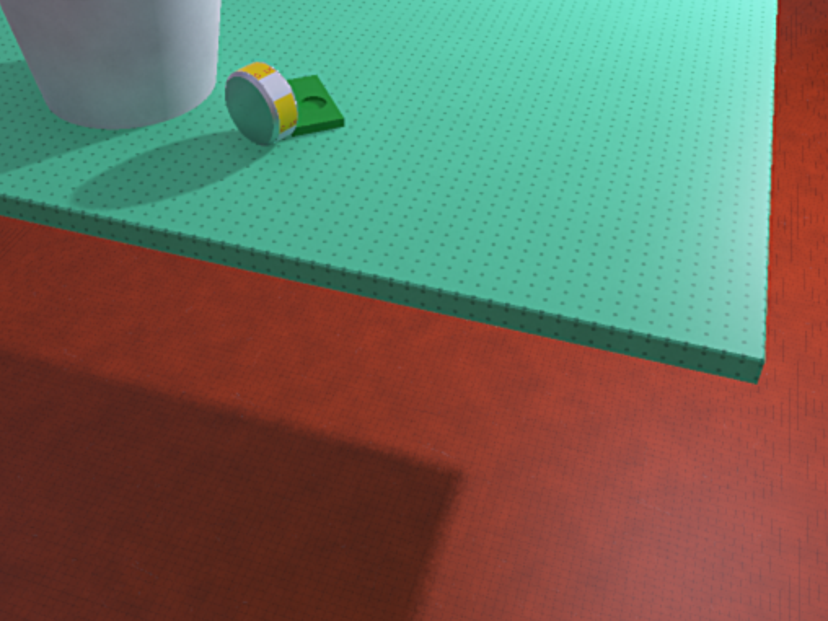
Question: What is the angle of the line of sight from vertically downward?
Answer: 47°

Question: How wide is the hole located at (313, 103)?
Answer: 1.2 inches

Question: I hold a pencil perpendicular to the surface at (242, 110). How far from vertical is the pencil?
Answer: 90°

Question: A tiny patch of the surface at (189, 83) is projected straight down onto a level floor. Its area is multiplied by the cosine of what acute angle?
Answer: 80°

